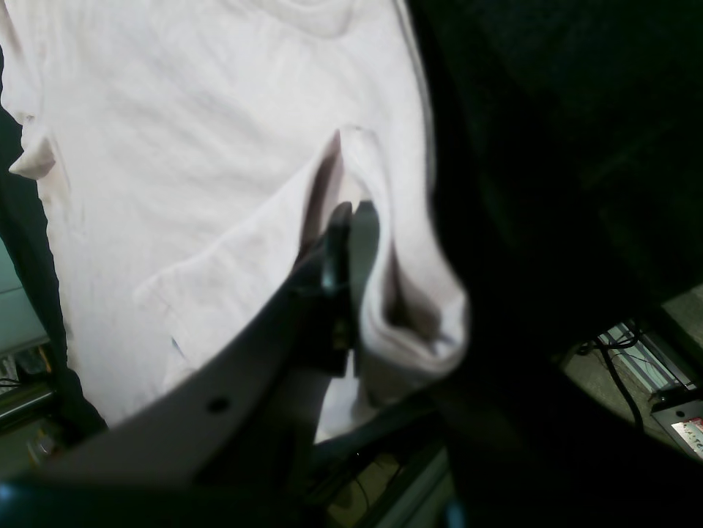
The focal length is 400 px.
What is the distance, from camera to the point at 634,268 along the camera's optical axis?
92mm

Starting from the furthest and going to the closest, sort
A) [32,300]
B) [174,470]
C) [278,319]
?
[32,300], [278,319], [174,470]

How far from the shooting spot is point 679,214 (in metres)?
0.083

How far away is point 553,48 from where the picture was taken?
9.0 cm

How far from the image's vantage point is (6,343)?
0.639 m

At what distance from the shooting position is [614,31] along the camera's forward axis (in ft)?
0.266

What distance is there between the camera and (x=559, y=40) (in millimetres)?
88

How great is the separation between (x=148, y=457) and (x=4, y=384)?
43.83 inches

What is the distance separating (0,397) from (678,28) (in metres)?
1.164

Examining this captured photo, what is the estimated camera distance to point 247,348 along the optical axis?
71 millimetres

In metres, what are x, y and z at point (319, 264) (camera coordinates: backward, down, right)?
(-0.095, 0.000, -0.007)

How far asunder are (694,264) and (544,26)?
0.210ft

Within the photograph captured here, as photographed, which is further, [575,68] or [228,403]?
[575,68]

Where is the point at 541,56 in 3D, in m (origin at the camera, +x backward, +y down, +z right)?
(-0.092, -0.049, 0.045)

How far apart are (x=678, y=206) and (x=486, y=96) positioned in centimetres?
5.2

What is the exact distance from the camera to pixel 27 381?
908mm

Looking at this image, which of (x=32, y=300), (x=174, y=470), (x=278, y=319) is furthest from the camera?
(x=32, y=300)

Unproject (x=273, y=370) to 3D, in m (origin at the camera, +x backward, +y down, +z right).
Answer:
(-0.065, 0.017, -0.012)

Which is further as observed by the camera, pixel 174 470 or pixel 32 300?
pixel 32 300

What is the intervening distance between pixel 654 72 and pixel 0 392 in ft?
3.810

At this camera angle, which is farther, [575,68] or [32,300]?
[32,300]

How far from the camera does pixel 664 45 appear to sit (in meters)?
0.076

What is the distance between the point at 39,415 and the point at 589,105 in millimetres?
1157
